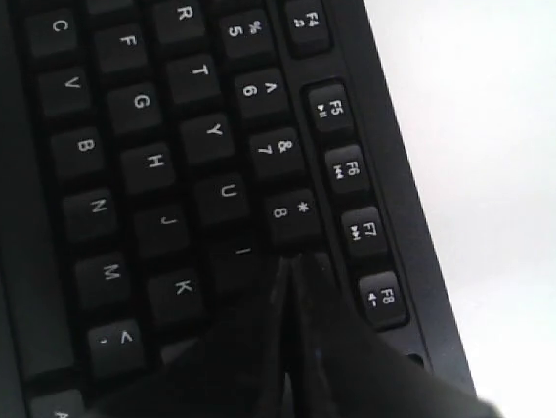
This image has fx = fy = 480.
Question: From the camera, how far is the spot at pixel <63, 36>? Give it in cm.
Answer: 14.4 centimetres from the camera.

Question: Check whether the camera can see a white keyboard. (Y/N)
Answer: N

